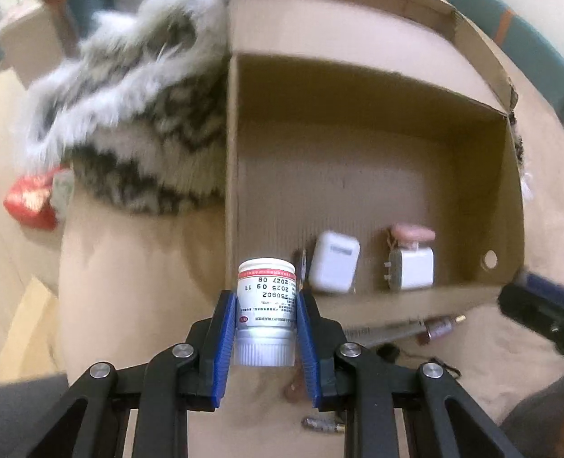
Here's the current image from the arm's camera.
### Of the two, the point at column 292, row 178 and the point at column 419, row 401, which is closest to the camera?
the point at column 419, row 401

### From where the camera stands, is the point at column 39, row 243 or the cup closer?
I don't see the cup anywhere in the frame.

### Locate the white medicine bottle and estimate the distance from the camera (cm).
column 266, row 310, 10.8 cm

